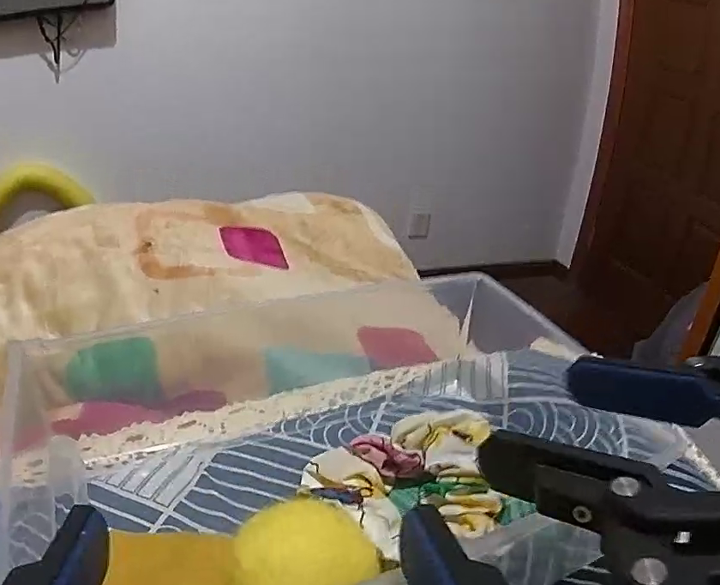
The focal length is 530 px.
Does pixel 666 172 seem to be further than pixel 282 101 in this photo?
Yes

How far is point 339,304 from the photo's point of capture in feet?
0.90

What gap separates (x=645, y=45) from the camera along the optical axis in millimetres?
1773

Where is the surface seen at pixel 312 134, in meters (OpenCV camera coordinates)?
(-0.129, -0.484, 1.557)

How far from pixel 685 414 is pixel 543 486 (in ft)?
0.21

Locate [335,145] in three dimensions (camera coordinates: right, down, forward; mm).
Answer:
(-63, -462, 1614)

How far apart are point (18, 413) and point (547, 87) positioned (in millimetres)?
2180

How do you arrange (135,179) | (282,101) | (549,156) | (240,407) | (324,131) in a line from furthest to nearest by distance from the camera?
(549,156)
(324,131)
(282,101)
(135,179)
(240,407)

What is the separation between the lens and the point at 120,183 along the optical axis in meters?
1.32

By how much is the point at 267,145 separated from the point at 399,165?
1.574ft

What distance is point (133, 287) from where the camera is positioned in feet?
1.81

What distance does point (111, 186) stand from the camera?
4.307ft

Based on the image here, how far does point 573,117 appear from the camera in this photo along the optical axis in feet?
6.87

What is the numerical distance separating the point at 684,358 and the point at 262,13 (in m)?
1.46

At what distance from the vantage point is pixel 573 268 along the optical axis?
7.678ft

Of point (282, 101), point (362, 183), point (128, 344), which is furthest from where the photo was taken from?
point (362, 183)

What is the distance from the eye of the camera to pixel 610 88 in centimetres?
199.8

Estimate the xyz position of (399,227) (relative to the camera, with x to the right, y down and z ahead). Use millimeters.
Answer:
(143, -233, 1884)

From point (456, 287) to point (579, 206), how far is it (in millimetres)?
2227

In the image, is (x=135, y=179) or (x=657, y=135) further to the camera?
(x=657, y=135)

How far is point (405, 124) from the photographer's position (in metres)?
1.70

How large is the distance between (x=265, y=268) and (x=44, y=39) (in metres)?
0.97

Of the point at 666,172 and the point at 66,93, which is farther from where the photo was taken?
the point at 666,172
